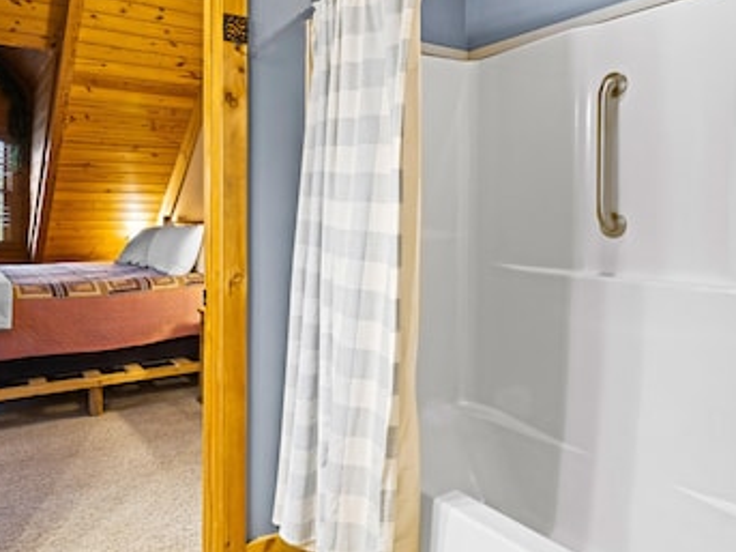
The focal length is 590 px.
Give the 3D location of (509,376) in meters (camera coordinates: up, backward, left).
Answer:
(-0.34, -2.14, -0.47)

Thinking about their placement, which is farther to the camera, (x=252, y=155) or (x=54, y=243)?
(x=54, y=243)

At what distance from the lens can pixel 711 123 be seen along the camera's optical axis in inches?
67.8

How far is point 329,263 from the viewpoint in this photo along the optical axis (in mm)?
1668

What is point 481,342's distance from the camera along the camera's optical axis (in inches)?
88.4

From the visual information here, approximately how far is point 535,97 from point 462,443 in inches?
47.6

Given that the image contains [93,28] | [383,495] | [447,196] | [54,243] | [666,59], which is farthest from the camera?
[54,243]

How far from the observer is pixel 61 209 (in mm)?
4902

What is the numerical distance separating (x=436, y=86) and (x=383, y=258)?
99cm

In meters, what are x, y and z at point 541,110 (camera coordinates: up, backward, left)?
(0.56, -2.09, -0.57)

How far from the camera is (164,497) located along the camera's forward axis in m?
2.33

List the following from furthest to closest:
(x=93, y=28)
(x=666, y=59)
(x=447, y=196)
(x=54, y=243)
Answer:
1. (x=54, y=243)
2. (x=93, y=28)
3. (x=447, y=196)
4. (x=666, y=59)

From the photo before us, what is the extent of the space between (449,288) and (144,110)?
3.29 m

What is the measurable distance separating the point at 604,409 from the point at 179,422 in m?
2.20

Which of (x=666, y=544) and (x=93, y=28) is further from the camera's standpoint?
(x=93, y=28)

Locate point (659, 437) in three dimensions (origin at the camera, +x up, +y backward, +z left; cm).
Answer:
(-43, -176, -77)

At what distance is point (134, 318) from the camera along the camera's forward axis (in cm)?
331

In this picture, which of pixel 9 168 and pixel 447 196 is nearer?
pixel 447 196

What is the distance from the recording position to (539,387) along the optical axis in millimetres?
2054

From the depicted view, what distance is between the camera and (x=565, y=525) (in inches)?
75.0

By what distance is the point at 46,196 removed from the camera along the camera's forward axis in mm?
4705

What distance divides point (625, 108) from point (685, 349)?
2.34 feet

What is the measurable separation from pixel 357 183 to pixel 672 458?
1.11 meters
